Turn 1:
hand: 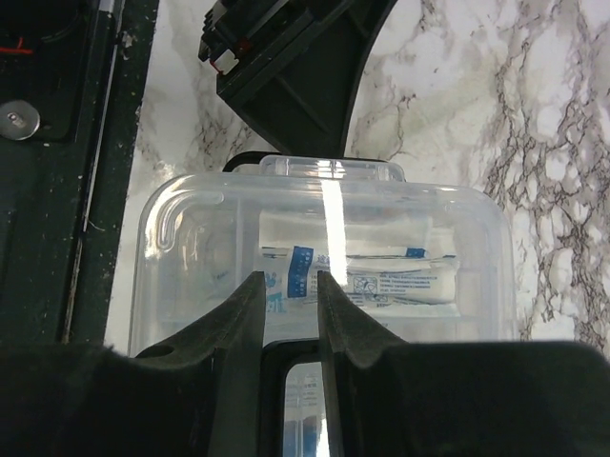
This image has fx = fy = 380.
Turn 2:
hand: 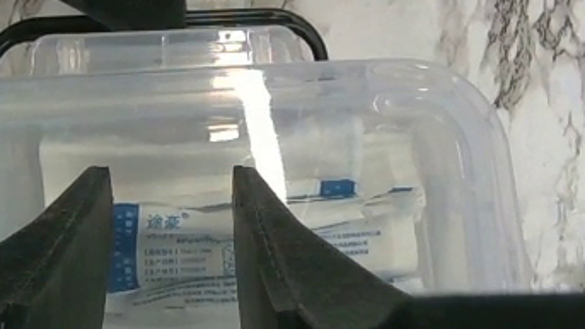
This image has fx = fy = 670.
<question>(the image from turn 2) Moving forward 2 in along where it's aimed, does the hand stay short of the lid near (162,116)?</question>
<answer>no</answer>
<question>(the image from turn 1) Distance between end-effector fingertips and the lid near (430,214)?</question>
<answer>around 3.0 in</answer>
